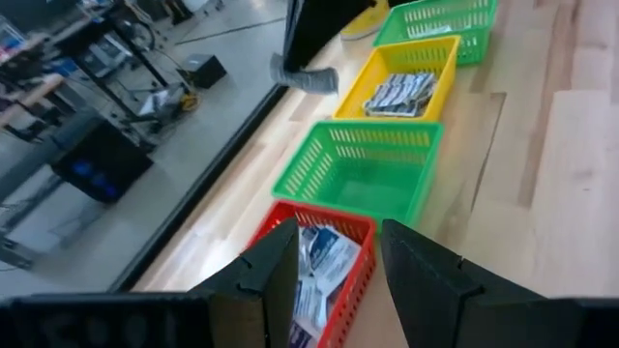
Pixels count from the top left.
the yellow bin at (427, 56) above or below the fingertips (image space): above
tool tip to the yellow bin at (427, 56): 373 mm
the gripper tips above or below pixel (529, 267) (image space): above
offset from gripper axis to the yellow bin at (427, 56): 138 mm to the right / 64 mm up
